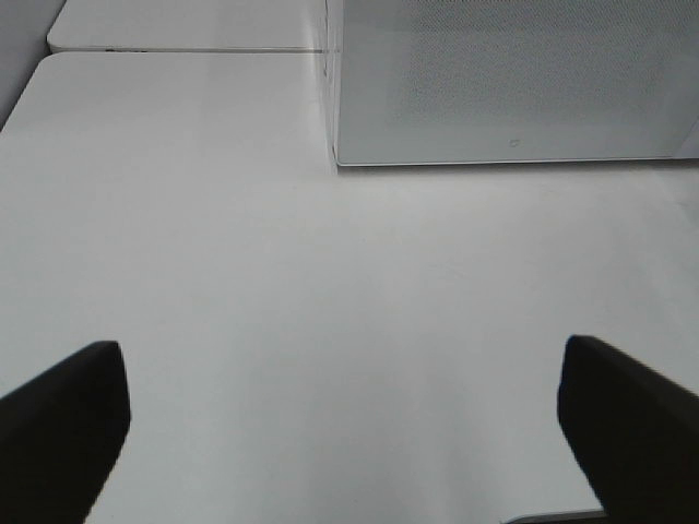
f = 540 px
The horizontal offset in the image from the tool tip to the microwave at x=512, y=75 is 0.15 m right.
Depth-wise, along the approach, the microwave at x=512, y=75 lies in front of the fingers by 0.38 m.
